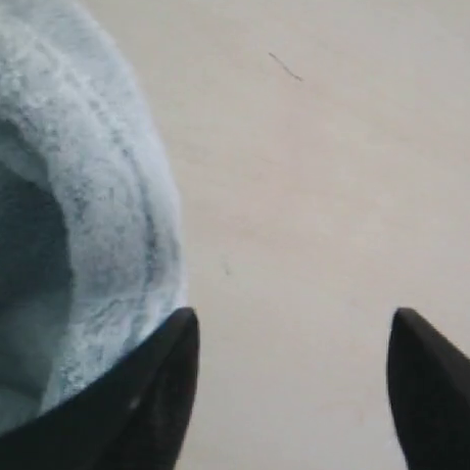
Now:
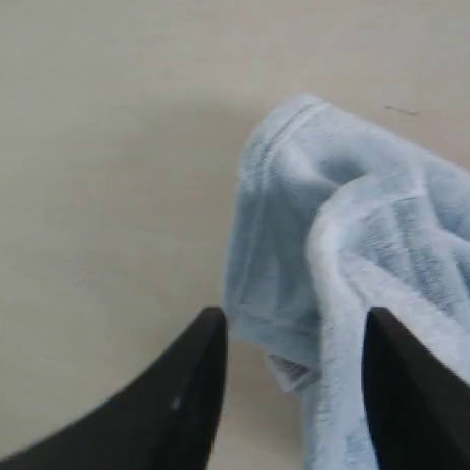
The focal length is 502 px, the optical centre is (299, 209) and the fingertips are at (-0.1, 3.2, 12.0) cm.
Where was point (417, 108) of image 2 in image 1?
[303, 74]
